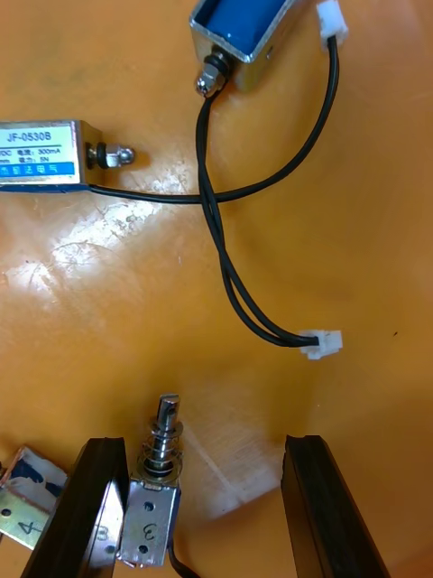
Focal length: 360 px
### How far into the scene is the surface at 262,39, counting from the camera?
68 mm

### At what distance from the camera does the surface at 360,16 appear?
81 mm

### Is the surface at 161,278 out past 200 mm from the camera?
no

### Would you say the surface at 282,345 sits under 200 mm away from the camera?
yes

### Out of the surface at 327,386 and the surface at 323,498, which is closer in?
the surface at 323,498

